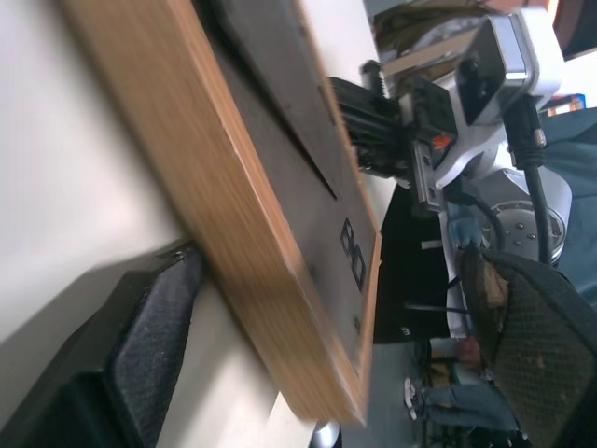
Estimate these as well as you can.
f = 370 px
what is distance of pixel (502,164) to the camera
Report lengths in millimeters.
About 272mm

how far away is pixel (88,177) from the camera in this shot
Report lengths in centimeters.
About 7.7cm

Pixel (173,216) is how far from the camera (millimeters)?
About 94mm

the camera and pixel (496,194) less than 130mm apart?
No

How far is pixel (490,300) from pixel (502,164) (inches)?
About 8.9in

